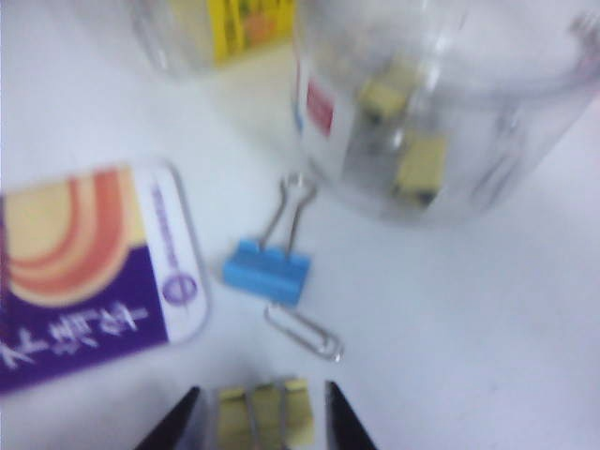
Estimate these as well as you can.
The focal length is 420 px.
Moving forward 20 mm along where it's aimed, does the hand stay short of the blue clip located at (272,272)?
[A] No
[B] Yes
[B] Yes
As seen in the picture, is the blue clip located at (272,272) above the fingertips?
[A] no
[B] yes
[B] yes
